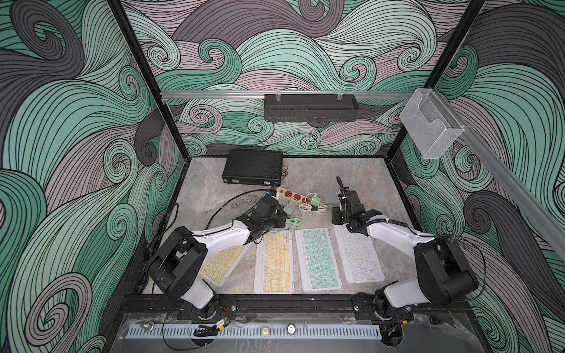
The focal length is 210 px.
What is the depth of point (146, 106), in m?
0.917
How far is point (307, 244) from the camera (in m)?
0.902
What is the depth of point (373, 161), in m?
1.218
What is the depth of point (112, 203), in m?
0.731
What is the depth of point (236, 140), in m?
1.225
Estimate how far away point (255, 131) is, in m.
1.160
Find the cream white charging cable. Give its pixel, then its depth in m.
(327, 199), 1.043 m
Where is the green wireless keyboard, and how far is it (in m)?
(320, 269), 0.832 m
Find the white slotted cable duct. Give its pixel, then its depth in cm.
(131, 331), 70.9 cm
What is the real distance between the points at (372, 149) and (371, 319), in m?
0.857
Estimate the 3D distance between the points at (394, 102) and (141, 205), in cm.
122.2
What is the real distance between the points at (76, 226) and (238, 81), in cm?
76.3
